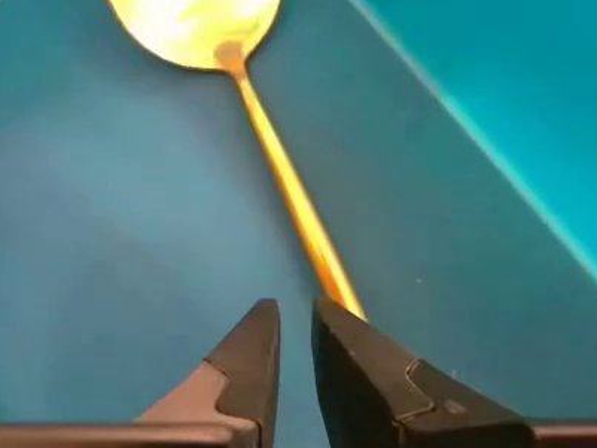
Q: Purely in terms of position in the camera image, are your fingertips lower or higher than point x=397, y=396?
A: Higher.
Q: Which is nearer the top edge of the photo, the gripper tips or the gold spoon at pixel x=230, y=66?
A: The gold spoon at pixel x=230, y=66.
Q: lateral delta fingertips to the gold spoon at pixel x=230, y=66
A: 1.9 cm left.
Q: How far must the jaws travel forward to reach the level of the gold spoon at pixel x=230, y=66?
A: 5.9 cm.
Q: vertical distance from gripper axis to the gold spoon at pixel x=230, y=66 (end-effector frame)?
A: 5.3 cm up.
